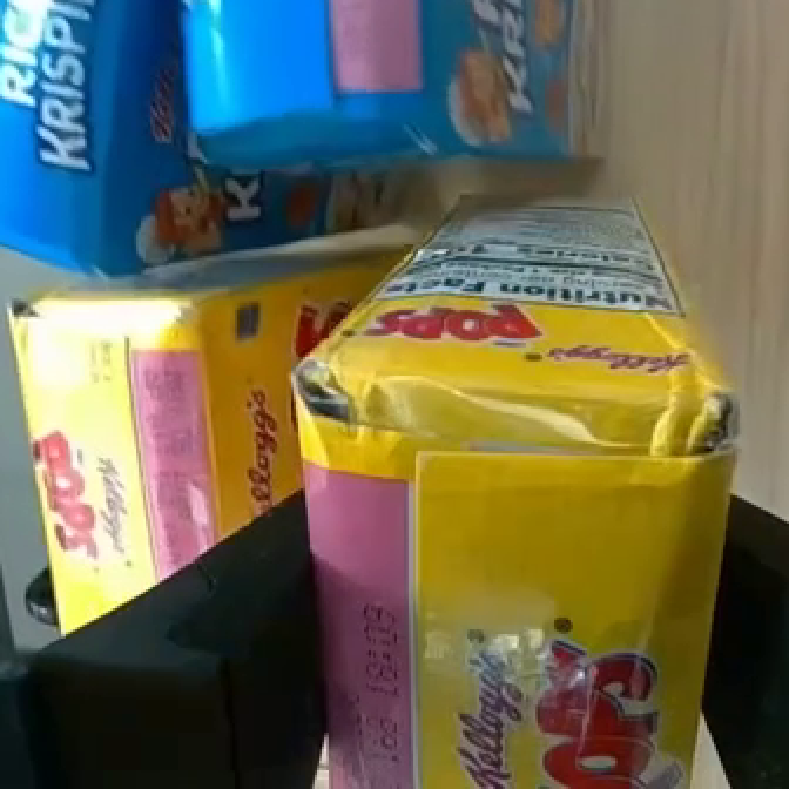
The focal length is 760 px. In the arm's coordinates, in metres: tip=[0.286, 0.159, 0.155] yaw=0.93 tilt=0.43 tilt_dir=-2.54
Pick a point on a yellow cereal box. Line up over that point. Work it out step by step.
Yellow cereal box: pixel (510, 390)
Spot straight below the gripper: (516, 504)
Offset right in the picture ~ 0.011 m
Offset up in the picture ~ 0.026 m
Picture right, in the arm's axes = (cos(yaw), sin(yaw)) = (cos(0.93), sin(0.93)) = (0.598, 0.802)
Picture up, in the arm's axes = (-sin(yaw), cos(yaw)) = (-0.802, 0.598)
Move = offset right * picture right + offset up * picture up = 0.011 * (0.598, 0.802) + 0.026 * (-0.802, 0.598) = (-0.014, 0.024) m
New position = tip + move = (0.286, 0.159) + (-0.014, 0.024) = (0.272, 0.183) m
Distance to move = sqrt((-0.014)**2 + 0.024**2) = 0.028 m
Already lined up (within 0.02 m)? 0.028 >= 0.02, so no
